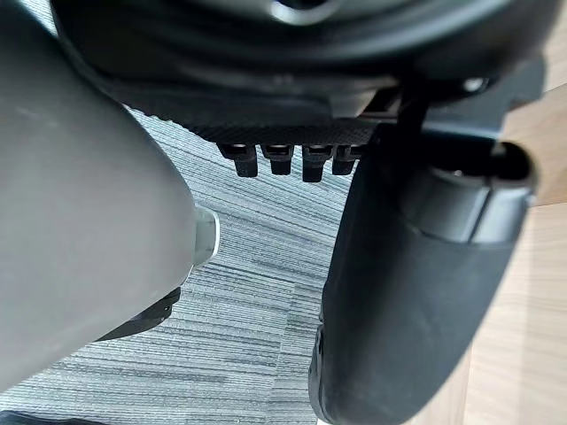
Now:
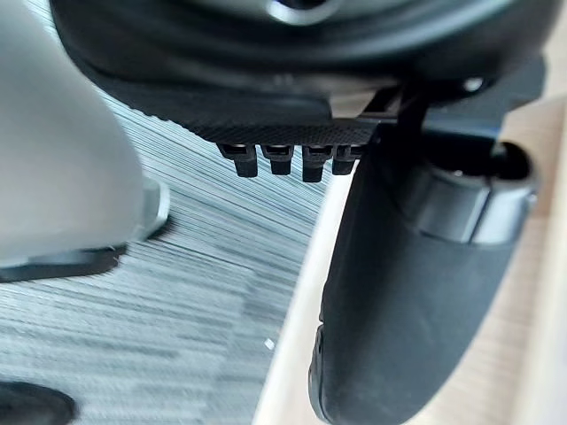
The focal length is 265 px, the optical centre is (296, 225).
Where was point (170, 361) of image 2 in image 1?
[219, 387]
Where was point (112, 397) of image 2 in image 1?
out of view
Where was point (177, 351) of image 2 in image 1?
[225, 376]
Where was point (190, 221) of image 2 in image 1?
[226, 238]
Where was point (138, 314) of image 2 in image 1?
[183, 339]
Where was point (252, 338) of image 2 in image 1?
[298, 356]
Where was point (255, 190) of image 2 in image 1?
[287, 199]
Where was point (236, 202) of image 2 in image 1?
[269, 213]
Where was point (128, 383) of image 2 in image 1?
[179, 413]
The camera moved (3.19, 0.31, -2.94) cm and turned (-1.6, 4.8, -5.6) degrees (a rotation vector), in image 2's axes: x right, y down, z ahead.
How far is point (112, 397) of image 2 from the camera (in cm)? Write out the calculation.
In image 1: out of view, so can't triangulate
Depth ≈ 46.1 cm
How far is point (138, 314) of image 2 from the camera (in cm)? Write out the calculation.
In image 1: (183, 339)
Lens distortion: small
With the camera's turn undone = (183, 339) rotated by (1.6, -4.8, 5.6) degrees = (146, 322)
Shift in x = 146 - 138 = 8 px, too small to triangulate
Depth ≈ 48.3 cm
